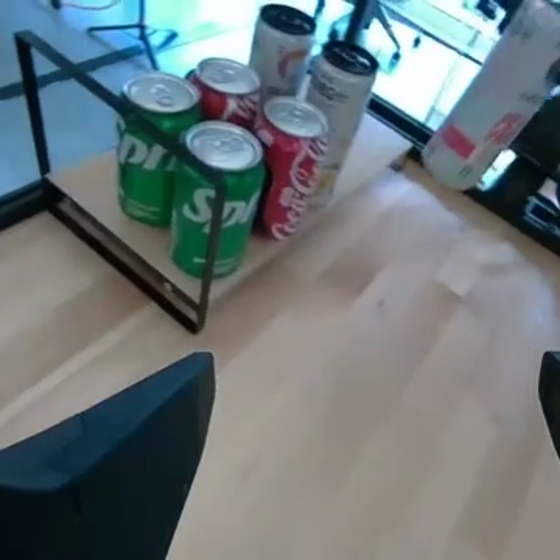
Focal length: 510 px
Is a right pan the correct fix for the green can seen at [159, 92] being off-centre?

no

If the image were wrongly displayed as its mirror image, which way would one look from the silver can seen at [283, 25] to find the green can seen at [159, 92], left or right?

right

